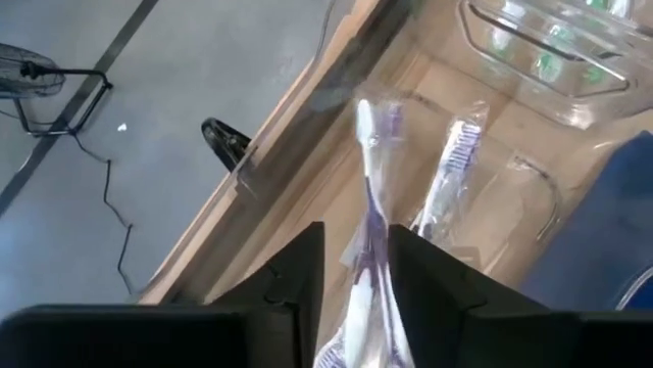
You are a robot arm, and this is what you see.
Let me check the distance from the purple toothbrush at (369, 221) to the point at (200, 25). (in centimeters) About 145.1cm, straight-line.
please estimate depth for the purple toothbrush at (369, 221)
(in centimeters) It's about 20.6cm away.
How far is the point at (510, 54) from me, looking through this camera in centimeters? The depth is 22.0cm.
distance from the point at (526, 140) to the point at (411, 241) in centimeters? roughly 16.9cm
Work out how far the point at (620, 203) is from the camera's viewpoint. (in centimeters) 18.8cm or so.
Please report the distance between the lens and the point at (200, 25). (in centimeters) Estimated at 135.6cm.
